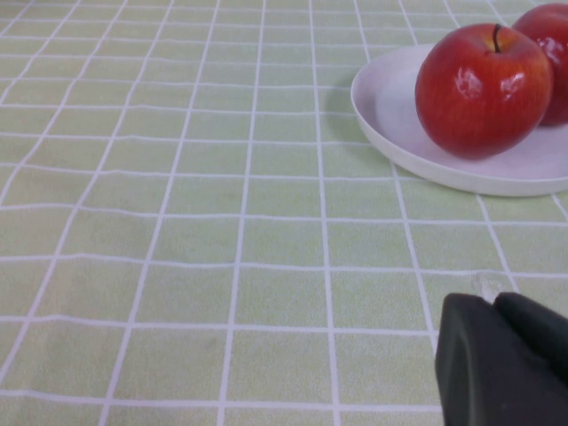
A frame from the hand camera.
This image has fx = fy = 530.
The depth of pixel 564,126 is 39cm.
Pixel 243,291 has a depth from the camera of 28cm.
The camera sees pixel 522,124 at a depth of 32cm.
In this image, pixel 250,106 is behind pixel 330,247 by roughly 12cm.
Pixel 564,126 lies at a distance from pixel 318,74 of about 19cm.
